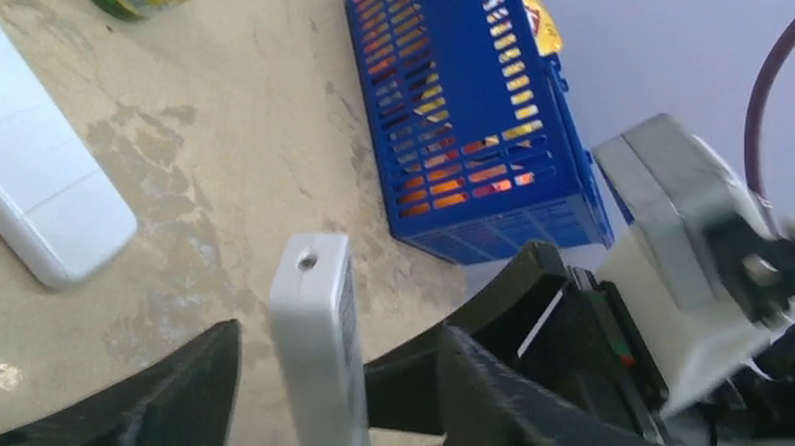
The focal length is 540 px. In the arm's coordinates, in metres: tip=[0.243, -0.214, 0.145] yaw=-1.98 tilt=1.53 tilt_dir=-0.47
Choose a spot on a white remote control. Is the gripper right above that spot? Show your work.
White remote control: at (312, 304)
Where the gripper would land: (335, 338)
Error right in the image ≈ -0.014 m
Error up in the image ≈ 0.004 m
Image right, in the arm's axes = (cos(yaw), sin(yaw)) = (cos(-1.98), sin(-1.98)) = (-0.398, -0.917)
Image up, in the arm's axes = (-sin(yaw), cos(yaw)) = (0.917, -0.398)
Move = error right × image right + error up × image up = -0.014 × (-0.398, -0.917) + 0.004 × (0.917, -0.398) = (0.009, 0.011) m
Goal = tip + move = (0.243, -0.214) + (0.009, 0.011) = (0.252, -0.203) m
Length of the move = √(0.009² + 0.011²) = 0.014 m
Lined up (within 0.02 m)? 0.014 < 0.02, so yes
